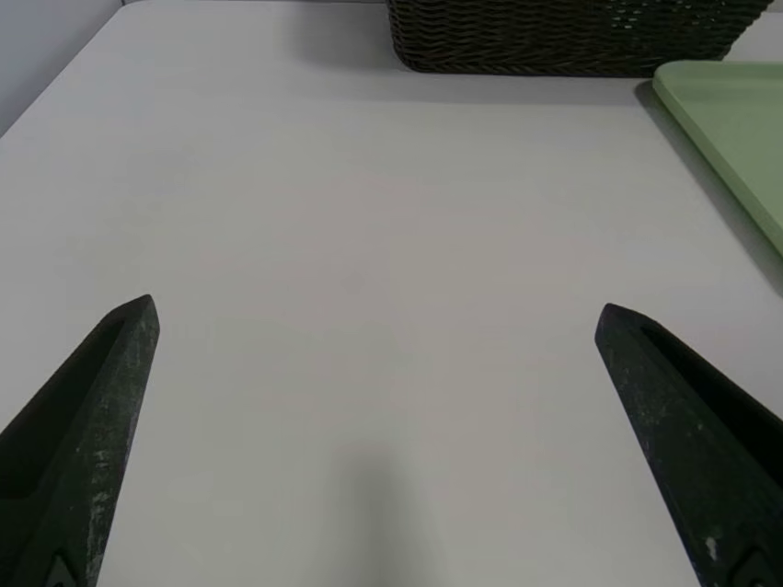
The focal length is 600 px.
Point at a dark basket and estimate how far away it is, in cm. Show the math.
Pixel: (554, 38)
Edges: (393, 38), (735, 38)
Size in the image = 735 - 393 = 342 px
Actual size ~ 23.4 cm
Distance = focal length * actual size / size in the image = 600 * 23.4 / 342 = 41.1 cm
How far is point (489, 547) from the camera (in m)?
0.181
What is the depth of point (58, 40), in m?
0.457
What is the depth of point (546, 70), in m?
0.428
